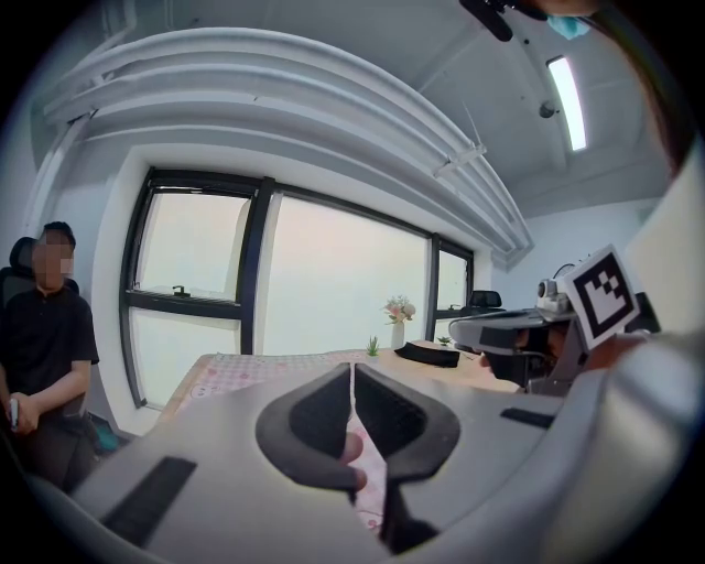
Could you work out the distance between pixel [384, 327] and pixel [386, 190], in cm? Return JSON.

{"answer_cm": 115.0}

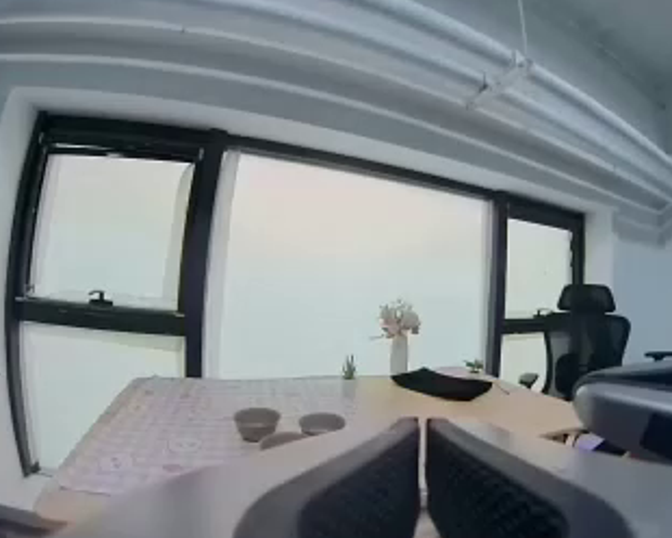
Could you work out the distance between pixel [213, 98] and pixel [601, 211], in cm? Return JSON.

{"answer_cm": 260.6}

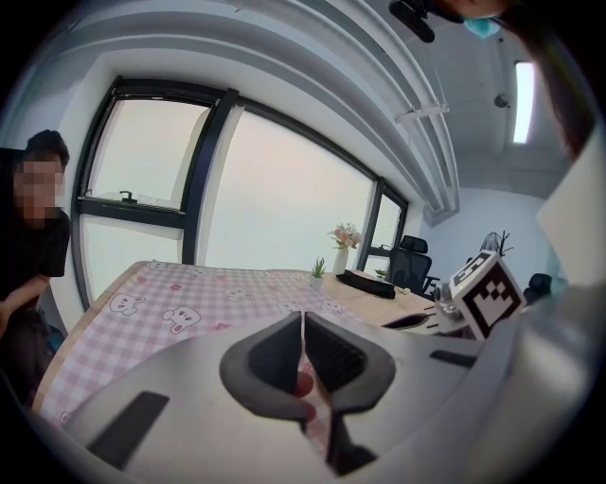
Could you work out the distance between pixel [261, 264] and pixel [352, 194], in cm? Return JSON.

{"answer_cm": 114.3}

